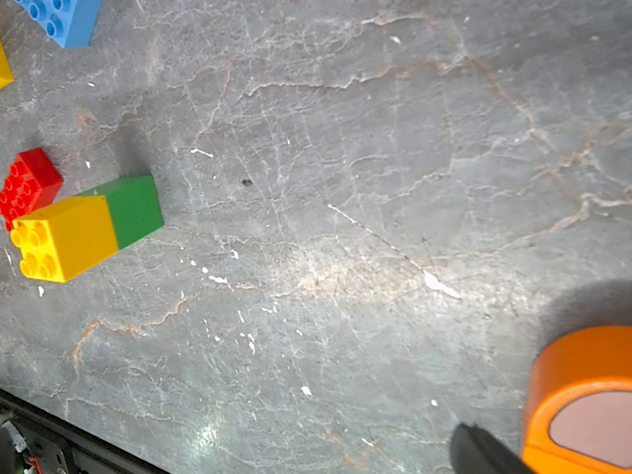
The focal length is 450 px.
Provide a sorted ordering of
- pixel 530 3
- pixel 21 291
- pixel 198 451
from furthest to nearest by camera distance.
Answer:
pixel 21 291
pixel 198 451
pixel 530 3

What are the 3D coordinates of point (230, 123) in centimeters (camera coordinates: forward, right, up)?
(23.0, -4.6, 5.6)

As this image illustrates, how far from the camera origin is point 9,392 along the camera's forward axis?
0.46 meters

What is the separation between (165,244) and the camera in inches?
11.09

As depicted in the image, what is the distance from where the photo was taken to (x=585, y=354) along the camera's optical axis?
0.19m

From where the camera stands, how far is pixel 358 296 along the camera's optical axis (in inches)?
9.34

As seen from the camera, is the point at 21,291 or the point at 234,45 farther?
the point at 21,291

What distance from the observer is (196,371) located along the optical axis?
0.31 meters

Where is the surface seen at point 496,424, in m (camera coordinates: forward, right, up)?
(0.232, 0.078, -0.078)

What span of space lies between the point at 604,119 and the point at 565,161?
17 mm

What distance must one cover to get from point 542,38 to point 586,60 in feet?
0.05

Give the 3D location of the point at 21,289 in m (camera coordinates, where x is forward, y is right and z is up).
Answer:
(0.380, -0.272, -0.046)

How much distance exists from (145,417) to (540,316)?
0.955 ft

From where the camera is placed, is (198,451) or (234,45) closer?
(234,45)

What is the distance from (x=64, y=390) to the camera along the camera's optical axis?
405 mm

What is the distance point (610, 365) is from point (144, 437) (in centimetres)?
32.6

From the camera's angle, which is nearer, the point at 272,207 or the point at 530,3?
the point at 530,3

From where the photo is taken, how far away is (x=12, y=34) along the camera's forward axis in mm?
274

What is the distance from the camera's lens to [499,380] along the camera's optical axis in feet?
0.73

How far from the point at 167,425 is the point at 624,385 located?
0.29 metres

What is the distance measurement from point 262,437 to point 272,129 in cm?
19.1

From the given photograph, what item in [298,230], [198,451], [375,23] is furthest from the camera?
[198,451]

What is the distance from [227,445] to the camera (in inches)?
12.73
